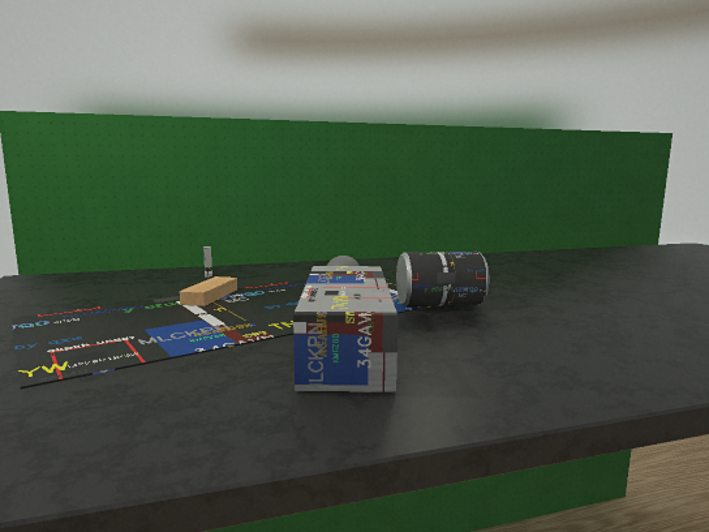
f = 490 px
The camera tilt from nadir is 80 degrees.
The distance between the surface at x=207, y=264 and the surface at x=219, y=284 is 7 inches.
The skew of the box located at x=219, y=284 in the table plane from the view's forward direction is 12 degrees.
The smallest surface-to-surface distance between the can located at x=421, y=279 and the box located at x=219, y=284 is 10 inches.
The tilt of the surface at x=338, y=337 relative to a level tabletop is 90 degrees.
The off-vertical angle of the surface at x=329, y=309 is 88 degrees.
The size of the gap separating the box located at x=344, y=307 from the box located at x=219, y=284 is 6 inches.
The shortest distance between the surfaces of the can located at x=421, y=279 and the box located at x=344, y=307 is 2 inches.
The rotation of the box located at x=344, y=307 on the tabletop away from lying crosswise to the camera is 89 degrees.
